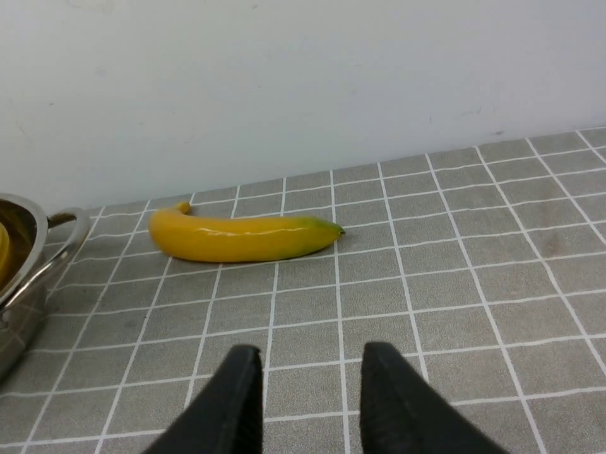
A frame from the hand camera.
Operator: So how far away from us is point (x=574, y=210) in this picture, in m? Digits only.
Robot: 0.391
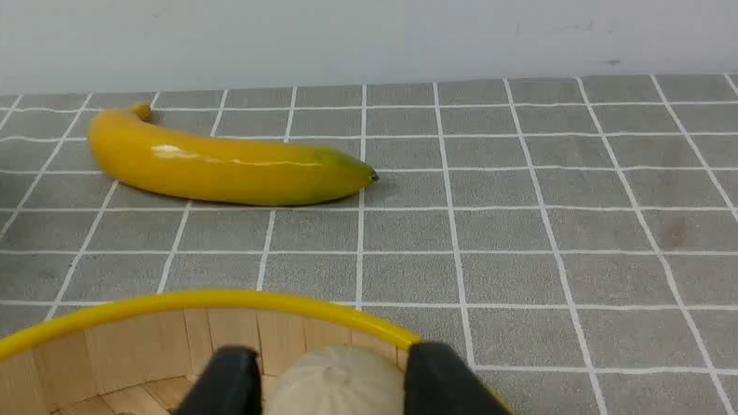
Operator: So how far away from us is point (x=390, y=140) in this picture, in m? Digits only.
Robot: 0.447
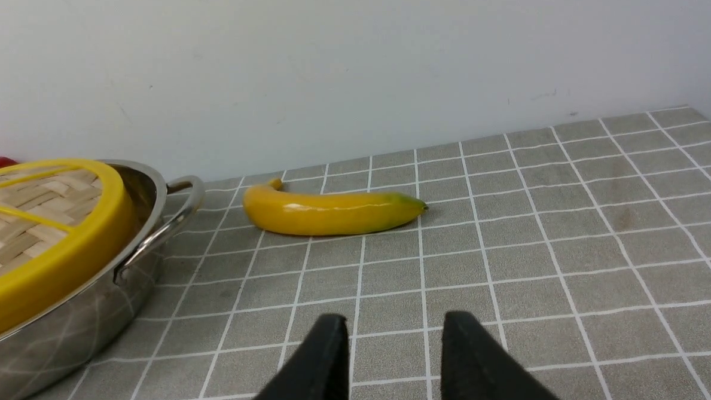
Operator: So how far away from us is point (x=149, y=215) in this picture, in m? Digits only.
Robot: 0.340
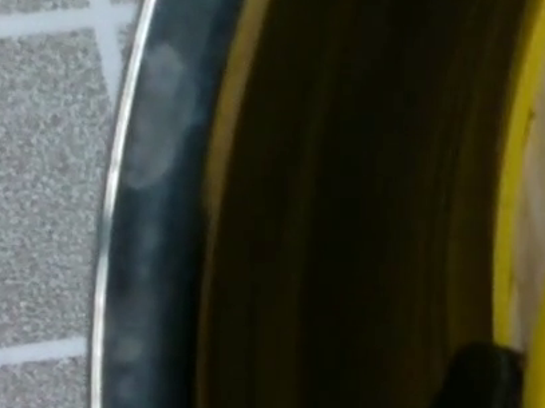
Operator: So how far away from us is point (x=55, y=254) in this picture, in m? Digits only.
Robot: 0.175
